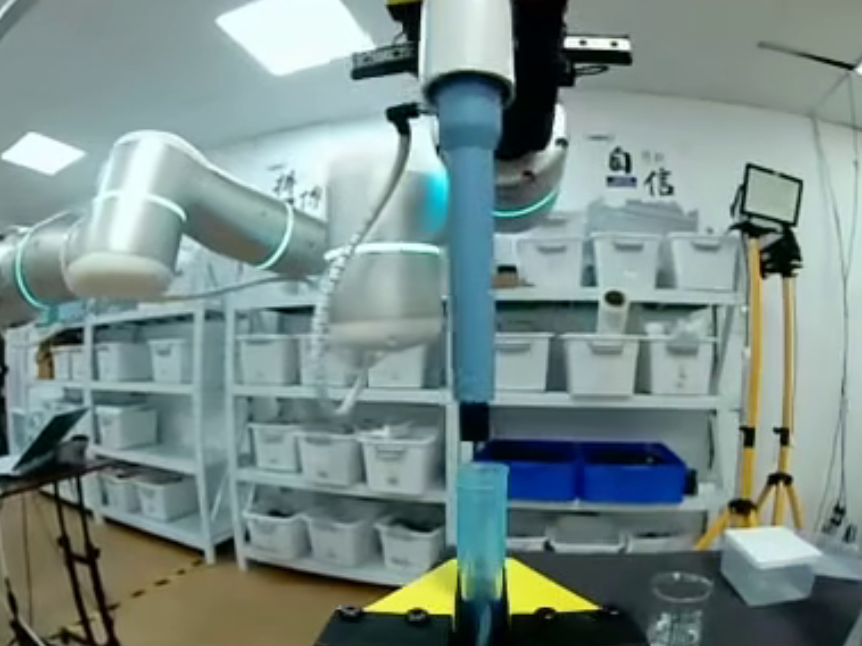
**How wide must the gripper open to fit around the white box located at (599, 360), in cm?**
26.1 centimetres.

